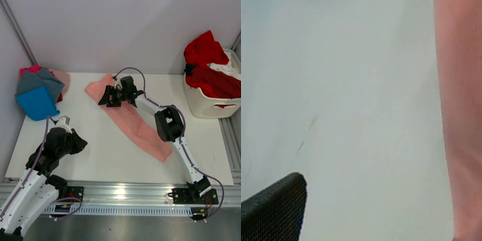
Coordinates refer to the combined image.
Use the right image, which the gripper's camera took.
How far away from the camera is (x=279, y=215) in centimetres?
12.3

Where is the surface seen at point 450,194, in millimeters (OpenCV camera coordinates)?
(38, 32, 178)

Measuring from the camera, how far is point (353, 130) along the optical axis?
24.5 cm

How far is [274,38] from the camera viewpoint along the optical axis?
0.34m

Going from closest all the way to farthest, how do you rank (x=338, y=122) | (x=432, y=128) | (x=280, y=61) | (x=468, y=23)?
(x=468, y=23) < (x=432, y=128) < (x=338, y=122) < (x=280, y=61)

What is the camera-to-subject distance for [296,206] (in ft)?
0.46

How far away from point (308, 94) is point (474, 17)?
0.16 meters

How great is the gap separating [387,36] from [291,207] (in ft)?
0.37

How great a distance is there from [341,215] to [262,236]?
0.15 m

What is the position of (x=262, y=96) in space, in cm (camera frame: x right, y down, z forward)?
(-8.3, -2.1, 36.5)

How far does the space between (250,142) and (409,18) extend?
0.789 feet

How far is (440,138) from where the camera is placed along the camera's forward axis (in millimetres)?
183

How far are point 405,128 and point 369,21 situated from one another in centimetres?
6.4

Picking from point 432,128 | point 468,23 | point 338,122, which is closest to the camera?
point 468,23

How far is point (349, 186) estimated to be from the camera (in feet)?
0.82

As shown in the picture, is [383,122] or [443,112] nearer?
[443,112]

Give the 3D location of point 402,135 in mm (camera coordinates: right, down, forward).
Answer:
(20, 7, 207)

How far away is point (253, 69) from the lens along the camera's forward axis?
381 millimetres

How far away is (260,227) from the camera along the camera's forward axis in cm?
10.8

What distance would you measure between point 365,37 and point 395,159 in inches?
2.74

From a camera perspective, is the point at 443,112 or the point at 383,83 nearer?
the point at 443,112

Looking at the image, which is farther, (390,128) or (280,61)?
(280,61)

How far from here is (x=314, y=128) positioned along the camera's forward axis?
28.4 cm
